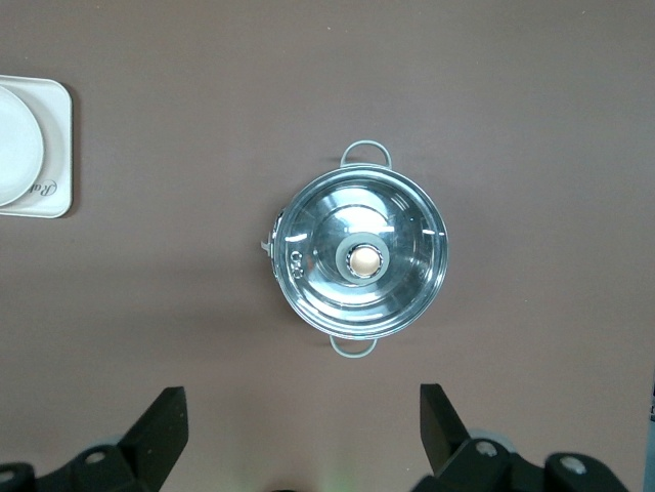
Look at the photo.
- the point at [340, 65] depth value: 63.7 centimeters.
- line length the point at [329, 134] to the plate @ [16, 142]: 51.0 centimeters.
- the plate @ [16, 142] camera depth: 64.0 centimeters.
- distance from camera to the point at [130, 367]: 69.7 centimeters.
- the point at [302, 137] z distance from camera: 65.1 centimeters.
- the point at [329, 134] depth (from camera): 65.1 centimeters.
